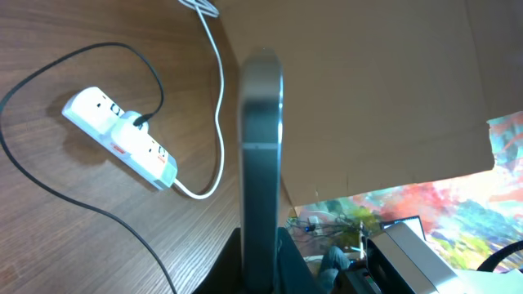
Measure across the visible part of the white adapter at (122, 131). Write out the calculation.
True span ≈ 20.4 cm
Edges: (76, 95), (176, 173)
Span in pixels = √((176 − 76)² + (173 − 95)²) = 127 px
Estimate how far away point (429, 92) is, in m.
0.763
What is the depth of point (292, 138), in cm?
93.4
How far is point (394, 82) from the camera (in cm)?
78.0
